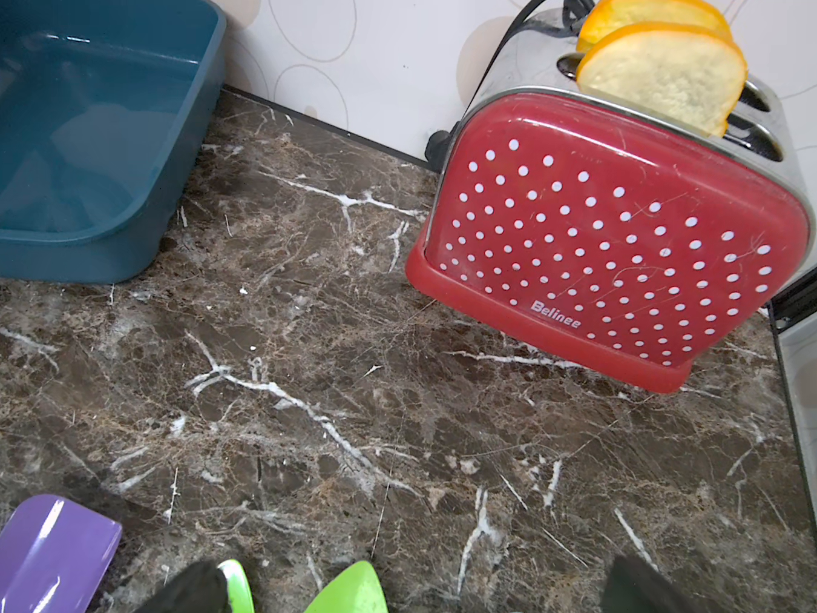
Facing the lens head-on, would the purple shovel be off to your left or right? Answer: right
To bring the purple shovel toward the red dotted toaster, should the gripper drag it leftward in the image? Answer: no
